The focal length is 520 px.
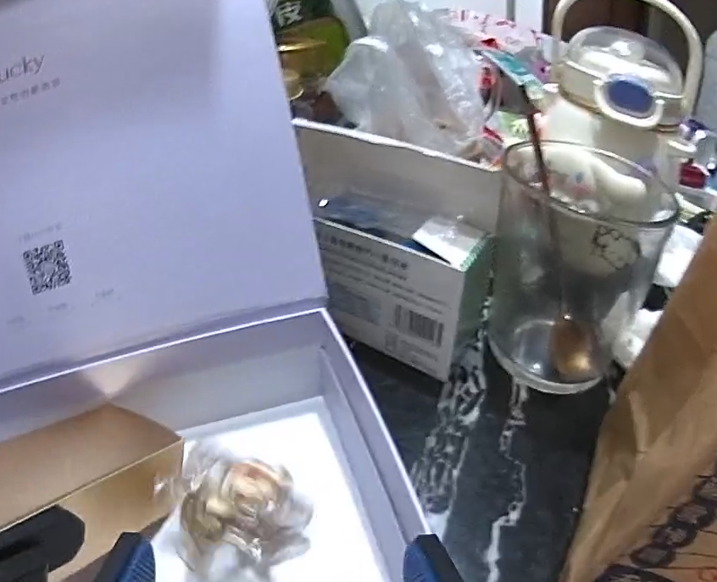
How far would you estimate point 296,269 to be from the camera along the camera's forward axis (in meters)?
0.22

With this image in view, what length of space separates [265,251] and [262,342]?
1.57 inches

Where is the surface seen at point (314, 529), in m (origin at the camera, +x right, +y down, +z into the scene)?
(-0.016, 0.095, 0.193)

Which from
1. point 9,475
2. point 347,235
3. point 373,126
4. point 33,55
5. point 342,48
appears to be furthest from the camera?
point 342,48

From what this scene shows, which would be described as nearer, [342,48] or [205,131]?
[205,131]

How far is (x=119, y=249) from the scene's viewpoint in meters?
0.19

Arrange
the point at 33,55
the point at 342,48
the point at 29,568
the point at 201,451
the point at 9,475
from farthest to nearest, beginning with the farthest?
1. the point at 342,48
2. the point at 201,451
3. the point at 33,55
4. the point at 9,475
5. the point at 29,568

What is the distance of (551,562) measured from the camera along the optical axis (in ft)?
0.61

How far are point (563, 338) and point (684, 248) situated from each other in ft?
0.61

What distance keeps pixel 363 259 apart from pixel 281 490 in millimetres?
119

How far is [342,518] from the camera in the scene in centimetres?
19.8

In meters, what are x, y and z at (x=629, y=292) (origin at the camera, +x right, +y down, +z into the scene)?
(0.123, -0.005, 0.215)

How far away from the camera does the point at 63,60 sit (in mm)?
177

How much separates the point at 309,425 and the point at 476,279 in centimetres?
10.5

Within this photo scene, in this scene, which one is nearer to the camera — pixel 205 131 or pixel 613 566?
pixel 613 566

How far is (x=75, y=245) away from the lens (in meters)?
0.19

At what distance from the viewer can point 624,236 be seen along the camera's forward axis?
0.630 ft

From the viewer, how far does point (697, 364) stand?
0.13 metres

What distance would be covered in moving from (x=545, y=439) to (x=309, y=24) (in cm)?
36.8

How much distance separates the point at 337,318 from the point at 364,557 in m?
0.14

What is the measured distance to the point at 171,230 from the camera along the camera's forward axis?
199mm

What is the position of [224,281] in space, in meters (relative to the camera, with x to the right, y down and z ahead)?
(-0.054, -0.005, 0.208)

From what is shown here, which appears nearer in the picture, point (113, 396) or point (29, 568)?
point (29, 568)
